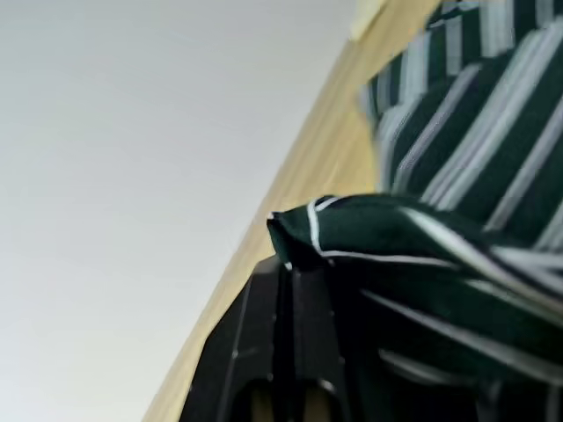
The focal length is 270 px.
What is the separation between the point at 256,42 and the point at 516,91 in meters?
0.528

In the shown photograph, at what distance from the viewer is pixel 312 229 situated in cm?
7.7

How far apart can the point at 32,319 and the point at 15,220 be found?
0.197 meters

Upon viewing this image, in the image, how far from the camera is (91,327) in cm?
54.5

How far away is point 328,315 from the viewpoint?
0.198ft

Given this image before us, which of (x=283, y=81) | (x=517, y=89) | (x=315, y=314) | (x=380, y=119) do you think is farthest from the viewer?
(x=283, y=81)

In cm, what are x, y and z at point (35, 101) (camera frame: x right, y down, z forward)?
(-41.1, -20.9, 43.3)

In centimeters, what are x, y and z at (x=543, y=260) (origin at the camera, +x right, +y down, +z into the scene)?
(7.2, 0.9, 7.3)

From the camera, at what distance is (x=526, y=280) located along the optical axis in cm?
7.3

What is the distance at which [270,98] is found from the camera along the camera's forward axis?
56.8cm

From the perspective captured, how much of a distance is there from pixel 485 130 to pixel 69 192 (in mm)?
590

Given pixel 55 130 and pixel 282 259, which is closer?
pixel 282 259

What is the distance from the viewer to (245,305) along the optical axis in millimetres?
64

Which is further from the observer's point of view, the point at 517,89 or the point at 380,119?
the point at 380,119

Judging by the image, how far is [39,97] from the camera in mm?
433

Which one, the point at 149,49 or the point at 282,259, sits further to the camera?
the point at 149,49

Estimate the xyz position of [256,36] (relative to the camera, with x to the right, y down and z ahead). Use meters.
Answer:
(-0.057, -0.385, 0.536)

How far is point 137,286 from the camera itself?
0.555 meters

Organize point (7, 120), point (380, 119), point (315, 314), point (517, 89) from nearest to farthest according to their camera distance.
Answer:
point (315, 314)
point (517, 89)
point (380, 119)
point (7, 120)

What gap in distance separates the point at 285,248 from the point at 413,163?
0.395ft

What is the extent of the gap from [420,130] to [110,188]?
1.719ft

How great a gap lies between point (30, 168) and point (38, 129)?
2.62 inches

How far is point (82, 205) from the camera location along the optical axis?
48.6 centimetres
